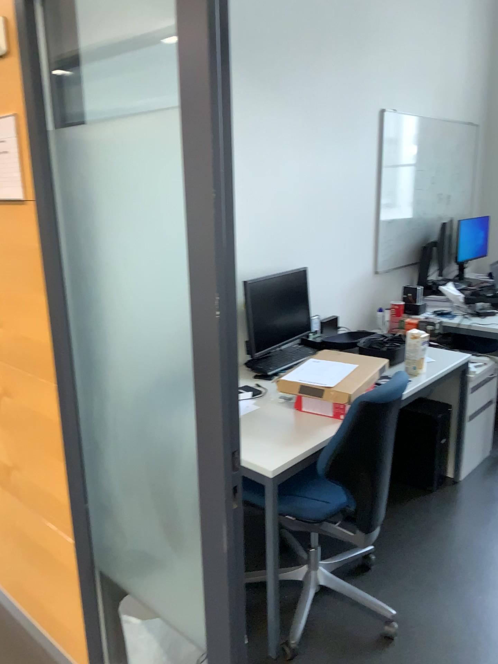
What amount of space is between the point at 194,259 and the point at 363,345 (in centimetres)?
192

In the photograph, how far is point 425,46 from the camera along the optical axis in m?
3.67

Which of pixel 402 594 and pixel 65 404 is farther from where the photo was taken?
pixel 402 594

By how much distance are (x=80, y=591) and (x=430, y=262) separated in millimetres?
3236

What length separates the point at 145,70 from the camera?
2.11 meters

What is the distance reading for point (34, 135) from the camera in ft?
4.39

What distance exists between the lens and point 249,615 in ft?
6.75

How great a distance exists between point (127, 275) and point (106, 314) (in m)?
0.11

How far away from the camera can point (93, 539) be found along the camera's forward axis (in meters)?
1.64

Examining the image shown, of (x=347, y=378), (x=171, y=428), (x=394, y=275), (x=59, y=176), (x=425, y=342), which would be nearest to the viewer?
(x=171, y=428)

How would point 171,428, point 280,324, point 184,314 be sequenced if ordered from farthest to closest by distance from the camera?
point 280,324, point 171,428, point 184,314

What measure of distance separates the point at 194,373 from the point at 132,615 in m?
1.10

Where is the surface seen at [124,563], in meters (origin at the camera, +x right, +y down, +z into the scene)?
(-0.34, 0.65, 1.50)

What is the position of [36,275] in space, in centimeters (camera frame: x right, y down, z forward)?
(-62, -15, 162)

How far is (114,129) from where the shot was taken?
1.22 meters

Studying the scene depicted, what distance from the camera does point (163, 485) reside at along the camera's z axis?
49.1 inches

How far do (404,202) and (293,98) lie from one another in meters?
1.34

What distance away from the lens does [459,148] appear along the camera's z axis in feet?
13.9

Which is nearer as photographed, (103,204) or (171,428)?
(171,428)

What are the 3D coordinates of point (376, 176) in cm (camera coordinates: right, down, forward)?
(82, -94, 350)

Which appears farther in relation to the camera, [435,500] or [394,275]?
[394,275]

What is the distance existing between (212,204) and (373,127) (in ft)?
9.10

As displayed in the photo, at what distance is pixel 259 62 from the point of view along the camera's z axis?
2.57m
